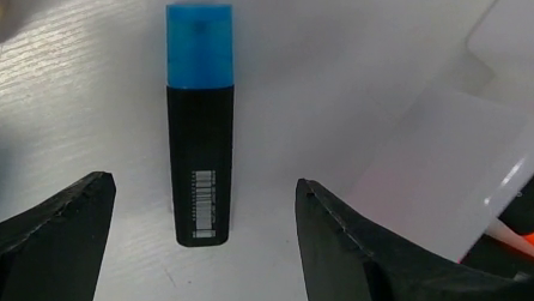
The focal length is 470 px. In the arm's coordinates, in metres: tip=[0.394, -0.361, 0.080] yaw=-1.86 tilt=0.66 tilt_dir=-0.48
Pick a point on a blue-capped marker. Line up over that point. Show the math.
Blue-capped marker: pixel (200, 30)
Going straight down, the gripper lands at: (190, 149)
Error right in the image ≈ 0.005 m
Error up in the image ≈ 0.047 m
Image right, in the arm's axes = (cos(yaw), sin(yaw)) = (cos(-1.86), sin(-1.86)) = (-0.285, -0.958)
Image up, in the arm's axes = (-sin(yaw), cos(yaw)) = (0.958, -0.285)
Move = error right × image right + error up × image up = 0.005 × (-0.285, -0.958) + 0.047 × (0.958, -0.285) = (0.044, -0.018) m
Goal = tip + move = (0.394, -0.361) + (0.044, -0.018) = (0.438, -0.379) m
Distance to move = √(0.044² + (-0.018)²) = 0.048 m
Lined up already (within 0.02 m)? 0.048 ≥ 0.02, so no
